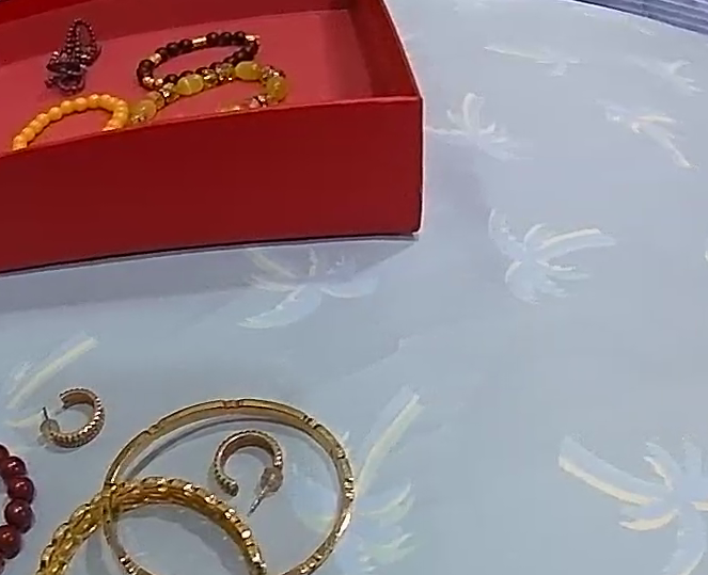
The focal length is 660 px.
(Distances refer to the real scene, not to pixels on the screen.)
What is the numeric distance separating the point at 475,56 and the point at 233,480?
267 mm

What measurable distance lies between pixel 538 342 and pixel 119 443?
4.83 inches

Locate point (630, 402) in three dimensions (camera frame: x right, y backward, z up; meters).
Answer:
(0.079, -0.175, -0.027)

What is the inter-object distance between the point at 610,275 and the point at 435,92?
132mm

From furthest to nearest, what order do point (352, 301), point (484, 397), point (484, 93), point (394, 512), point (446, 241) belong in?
1. point (484, 93)
2. point (446, 241)
3. point (352, 301)
4. point (484, 397)
5. point (394, 512)

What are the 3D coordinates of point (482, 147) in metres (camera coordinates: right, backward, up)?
(0.054, -0.266, 0.058)

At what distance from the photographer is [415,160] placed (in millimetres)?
202

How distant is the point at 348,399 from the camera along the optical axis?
0.176 metres

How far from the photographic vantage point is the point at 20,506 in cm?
14.8

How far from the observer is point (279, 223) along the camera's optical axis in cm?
21.6

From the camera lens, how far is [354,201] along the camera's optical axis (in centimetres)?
21.1

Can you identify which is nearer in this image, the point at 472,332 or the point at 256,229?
the point at 472,332

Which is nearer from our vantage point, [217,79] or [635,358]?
[635,358]

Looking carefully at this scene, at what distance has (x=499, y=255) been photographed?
0.217 metres

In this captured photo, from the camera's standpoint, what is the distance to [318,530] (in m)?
0.148

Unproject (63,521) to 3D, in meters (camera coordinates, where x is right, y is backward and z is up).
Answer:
(-0.073, -0.149, -0.058)

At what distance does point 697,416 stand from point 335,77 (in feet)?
0.732

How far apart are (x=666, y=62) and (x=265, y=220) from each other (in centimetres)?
28.5

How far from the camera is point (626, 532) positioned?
147mm

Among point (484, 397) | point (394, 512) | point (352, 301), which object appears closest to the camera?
point (394, 512)

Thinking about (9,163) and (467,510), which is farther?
(9,163)

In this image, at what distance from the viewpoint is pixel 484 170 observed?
0.832 ft

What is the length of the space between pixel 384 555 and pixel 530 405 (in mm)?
59
